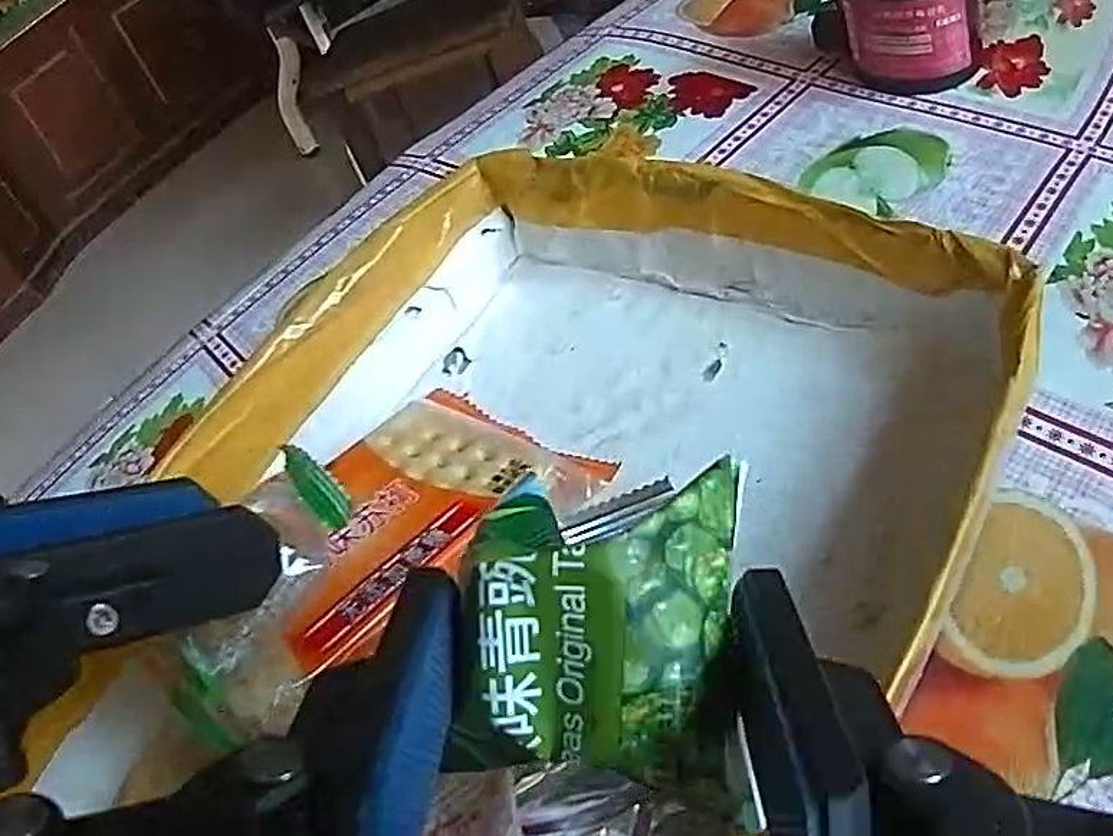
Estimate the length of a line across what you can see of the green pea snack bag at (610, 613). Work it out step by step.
Real size ~ 3.2 cm
Edge pixels: (471, 601), (727, 623)
Apparent size = sqrt((727 - 471)**2 + (623 - 601)**2) = 257 px
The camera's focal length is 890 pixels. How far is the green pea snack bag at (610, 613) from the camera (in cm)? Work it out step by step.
Distance = focal length * real size / apparent size = 890 * 3.2 / 257 = 11.1 cm
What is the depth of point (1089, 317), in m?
0.22
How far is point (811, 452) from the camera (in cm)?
21.9
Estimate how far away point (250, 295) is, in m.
0.35
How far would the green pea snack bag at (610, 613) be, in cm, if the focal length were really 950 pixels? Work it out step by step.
Distance = focal length * real size / apparent size = 950 * 3.2 / 257 = 11.8 cm
